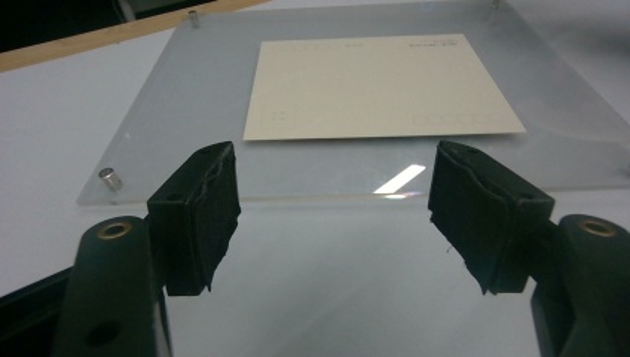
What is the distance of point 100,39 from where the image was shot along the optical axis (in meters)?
0.365

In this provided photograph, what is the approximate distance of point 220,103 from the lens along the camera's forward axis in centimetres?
24.3

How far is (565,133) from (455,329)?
170 mm

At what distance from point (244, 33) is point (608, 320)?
34.5 cm

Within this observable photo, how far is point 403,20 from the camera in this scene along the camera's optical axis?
0.350 meters

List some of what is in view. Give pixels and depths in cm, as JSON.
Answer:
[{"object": "sheet", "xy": [320, 168], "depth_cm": 19.6}]

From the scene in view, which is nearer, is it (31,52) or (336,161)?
(336,161)

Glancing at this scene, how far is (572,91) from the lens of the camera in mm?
254

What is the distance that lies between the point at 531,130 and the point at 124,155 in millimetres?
272

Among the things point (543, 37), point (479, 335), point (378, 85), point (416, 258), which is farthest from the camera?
point (543, 37)

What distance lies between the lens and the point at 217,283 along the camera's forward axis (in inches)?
5.80

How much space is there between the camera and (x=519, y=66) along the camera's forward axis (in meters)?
0.282

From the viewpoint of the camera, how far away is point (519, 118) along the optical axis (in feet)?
0.755

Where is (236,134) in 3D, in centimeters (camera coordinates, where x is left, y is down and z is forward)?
(5.3, -3.0, 21.9)

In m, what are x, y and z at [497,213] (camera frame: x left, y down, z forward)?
(-0.042, 0.008, 0.075)

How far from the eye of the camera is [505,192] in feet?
0.240

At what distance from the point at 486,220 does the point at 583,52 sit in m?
0.330

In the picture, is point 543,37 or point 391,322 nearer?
point 391,322
